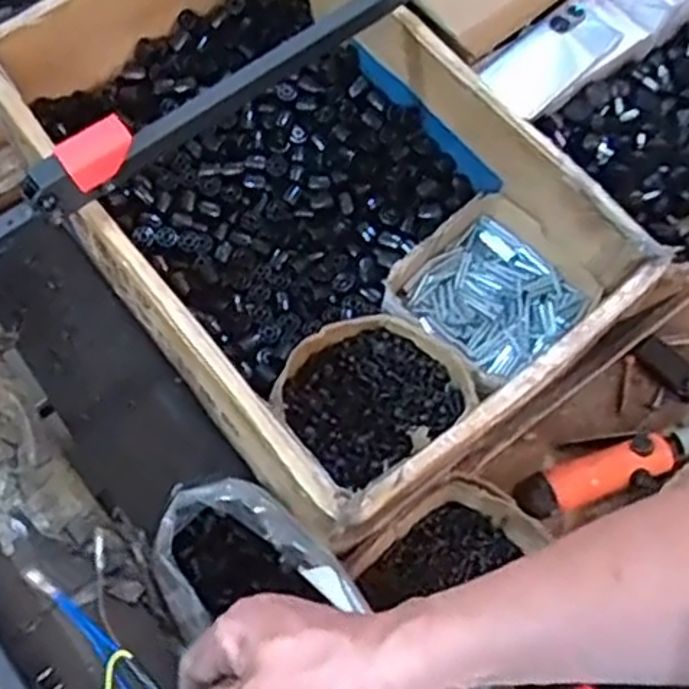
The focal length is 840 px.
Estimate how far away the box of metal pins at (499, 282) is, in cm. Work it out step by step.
Edges: (387, 312), (512, 203)
Physical size ≈ 15.3 cm
Size in pixels = √((512 - 387)² + (312 - 203)²) = 166 px
Distance from the camera = focal length · physical size / size in pixels = 840 · 15.3 / 166 = 77.4 cm
